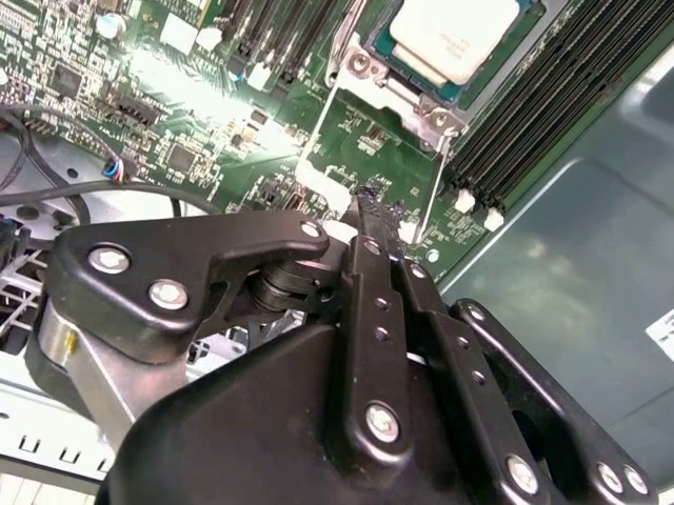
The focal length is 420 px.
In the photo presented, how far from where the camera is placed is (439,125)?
0.197m

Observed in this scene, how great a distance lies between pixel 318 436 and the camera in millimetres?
64

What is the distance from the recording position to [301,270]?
0.112 m

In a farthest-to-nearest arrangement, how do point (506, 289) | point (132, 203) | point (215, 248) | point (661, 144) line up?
point (132, 203), point (506, 289), point (661, 144), point (215, 248)

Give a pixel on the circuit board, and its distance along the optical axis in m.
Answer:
[178, 78], 0.189 m

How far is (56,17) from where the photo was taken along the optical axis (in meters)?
0.174

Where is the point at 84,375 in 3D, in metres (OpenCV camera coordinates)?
(-0.042, 0.021, 0.069)

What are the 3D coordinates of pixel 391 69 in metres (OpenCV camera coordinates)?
(0.025, -0.080, 0.185)

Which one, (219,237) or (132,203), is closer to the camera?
(219,237)

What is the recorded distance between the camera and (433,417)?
8.0 cm

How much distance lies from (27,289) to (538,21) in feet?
0.882

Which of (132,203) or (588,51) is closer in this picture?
(588,51)

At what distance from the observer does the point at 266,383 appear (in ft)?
0.224

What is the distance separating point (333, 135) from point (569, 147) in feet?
0.397

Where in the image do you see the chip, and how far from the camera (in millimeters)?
(453, 36), 175 millimeters

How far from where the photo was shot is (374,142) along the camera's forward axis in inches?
8.19

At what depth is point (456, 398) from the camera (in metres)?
0.079

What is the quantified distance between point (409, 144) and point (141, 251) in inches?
6.33
